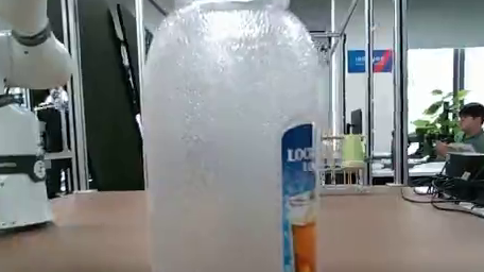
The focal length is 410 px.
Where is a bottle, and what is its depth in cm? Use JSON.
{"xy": [232, 100], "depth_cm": 17.1}
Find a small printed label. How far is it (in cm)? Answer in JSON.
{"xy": [299, 200], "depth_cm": 18.4}
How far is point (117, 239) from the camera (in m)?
0.728
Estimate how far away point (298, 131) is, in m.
0.181
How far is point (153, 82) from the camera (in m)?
0.181
